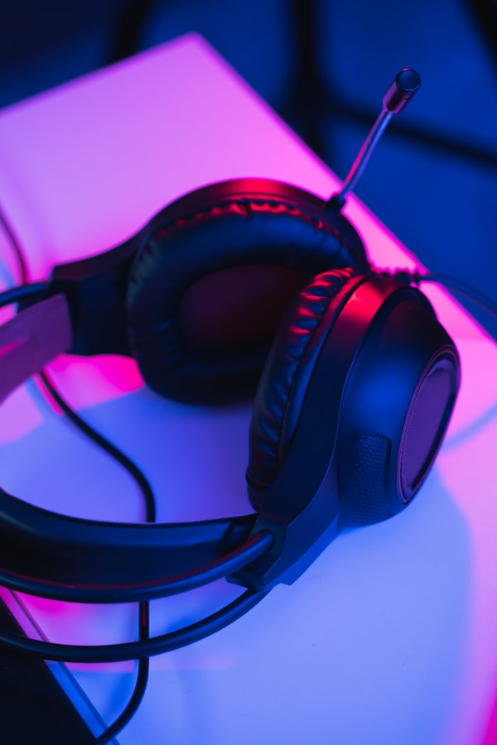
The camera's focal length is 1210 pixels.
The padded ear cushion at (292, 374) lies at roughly 44.2 cm from the camera.
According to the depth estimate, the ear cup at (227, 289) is 50.5 cm from the camera.
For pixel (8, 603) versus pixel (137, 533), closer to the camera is pixel (137, 533).
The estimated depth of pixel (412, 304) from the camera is 46.6 cm.
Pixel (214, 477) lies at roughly 52.0 cm from the camera.
